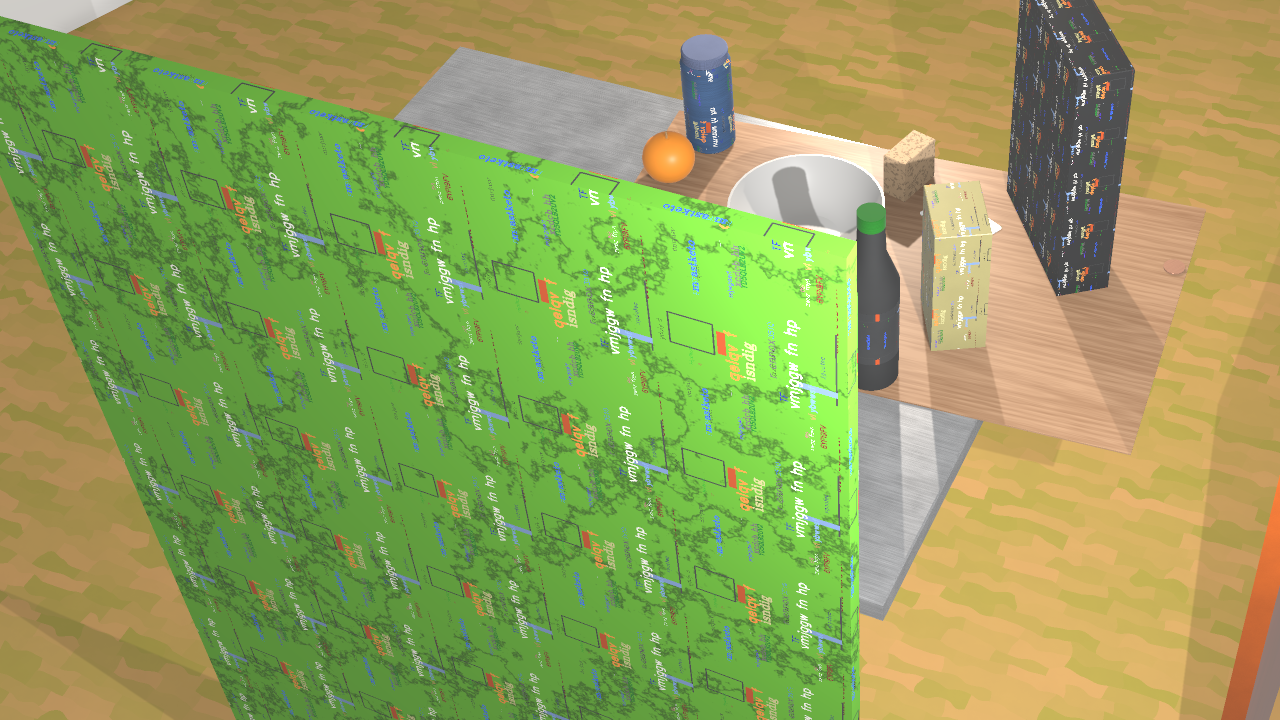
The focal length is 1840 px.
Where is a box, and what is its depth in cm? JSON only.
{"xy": [955, 265], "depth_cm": 194.8}
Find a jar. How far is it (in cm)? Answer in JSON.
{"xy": [707, 93], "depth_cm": 224.0}
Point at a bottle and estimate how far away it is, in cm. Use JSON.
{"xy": [876, 301], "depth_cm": 191.0}
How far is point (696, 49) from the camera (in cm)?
222.8
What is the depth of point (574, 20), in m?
3.850
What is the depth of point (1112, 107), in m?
1.900
